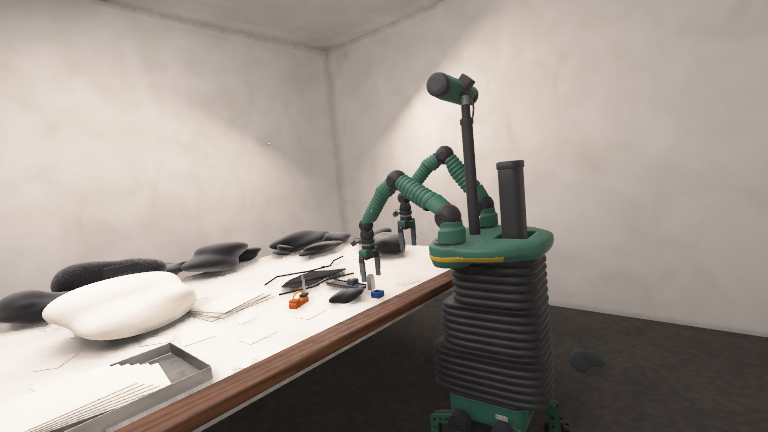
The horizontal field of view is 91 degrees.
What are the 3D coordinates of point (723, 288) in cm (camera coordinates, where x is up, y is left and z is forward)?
(-51.6, -241.4, 271.7)

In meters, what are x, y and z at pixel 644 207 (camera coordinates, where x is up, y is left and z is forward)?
(0.066, -2.013, 2.952)

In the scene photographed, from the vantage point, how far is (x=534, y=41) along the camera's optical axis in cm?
329.3

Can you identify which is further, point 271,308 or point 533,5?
point 533,5

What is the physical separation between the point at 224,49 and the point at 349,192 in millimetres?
2158

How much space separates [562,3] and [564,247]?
2.03m

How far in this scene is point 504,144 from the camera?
360.0 cm

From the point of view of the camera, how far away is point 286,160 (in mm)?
4518

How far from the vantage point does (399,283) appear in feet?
7.02

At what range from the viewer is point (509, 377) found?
1.59m

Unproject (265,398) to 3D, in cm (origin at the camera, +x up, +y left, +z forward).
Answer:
(-117.5, 76.3, 246.0)

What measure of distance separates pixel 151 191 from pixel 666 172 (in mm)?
4234

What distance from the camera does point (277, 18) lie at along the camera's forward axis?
3.84 metres

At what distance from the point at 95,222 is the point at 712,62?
4.74 meters

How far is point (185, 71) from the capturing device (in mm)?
3661

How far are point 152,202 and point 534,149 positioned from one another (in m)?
3.47

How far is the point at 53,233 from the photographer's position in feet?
9.63

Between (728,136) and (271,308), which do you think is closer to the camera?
(271,308)

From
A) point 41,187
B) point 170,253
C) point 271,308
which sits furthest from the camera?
point 170,253

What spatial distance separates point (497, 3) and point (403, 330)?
3.04m

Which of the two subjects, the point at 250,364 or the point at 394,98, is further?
the point at 394,98

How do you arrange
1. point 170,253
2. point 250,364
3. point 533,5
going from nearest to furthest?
point 250,364 < point 533,5 < point 170,253

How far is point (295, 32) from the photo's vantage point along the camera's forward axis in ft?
13.92
